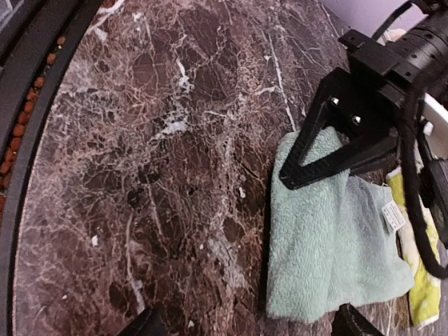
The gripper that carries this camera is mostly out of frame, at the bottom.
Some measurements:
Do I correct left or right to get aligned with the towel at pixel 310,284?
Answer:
Right.
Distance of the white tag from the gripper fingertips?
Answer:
25.0 centimetres.
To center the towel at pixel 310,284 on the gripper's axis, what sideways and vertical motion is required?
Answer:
Right 3.8 centimetres, down 4.0 centimetres.
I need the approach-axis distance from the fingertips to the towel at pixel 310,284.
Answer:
5.5 centimetres.
